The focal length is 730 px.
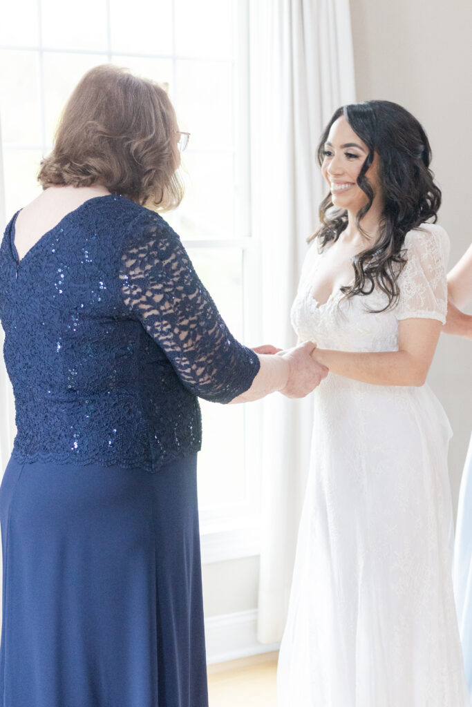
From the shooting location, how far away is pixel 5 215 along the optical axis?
99.8 inches

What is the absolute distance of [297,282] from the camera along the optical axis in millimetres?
2904

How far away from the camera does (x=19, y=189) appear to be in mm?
2758

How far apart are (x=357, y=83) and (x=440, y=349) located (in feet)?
4.07

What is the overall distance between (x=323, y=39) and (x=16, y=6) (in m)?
1.15

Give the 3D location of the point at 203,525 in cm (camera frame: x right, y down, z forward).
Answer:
(-14, 74, 316)

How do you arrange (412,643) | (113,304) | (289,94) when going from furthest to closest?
(289,94)
(412,643)
(113,304)

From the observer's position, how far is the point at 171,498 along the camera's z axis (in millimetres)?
1559

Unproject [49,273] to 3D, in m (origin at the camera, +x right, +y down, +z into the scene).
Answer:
(-0.36, -0.15, 1.41)

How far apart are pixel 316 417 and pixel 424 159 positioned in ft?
2.60

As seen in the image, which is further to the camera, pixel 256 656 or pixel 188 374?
pixel 256 656

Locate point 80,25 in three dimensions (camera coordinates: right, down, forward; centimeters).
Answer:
(-58, -123, 275)

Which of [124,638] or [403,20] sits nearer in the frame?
[124,638]

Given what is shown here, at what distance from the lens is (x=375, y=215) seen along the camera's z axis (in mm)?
2043

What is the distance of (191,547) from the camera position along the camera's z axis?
166 cm

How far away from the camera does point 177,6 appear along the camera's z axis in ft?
9.43

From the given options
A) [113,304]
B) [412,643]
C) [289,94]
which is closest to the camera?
[113,304]

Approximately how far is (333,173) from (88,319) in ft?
3.11

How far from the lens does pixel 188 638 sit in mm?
1653

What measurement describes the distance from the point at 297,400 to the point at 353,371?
1038 millimetres

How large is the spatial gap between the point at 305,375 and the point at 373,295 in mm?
283

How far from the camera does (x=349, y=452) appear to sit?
2053 mm

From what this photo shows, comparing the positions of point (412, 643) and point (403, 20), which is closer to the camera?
point (412, 643)
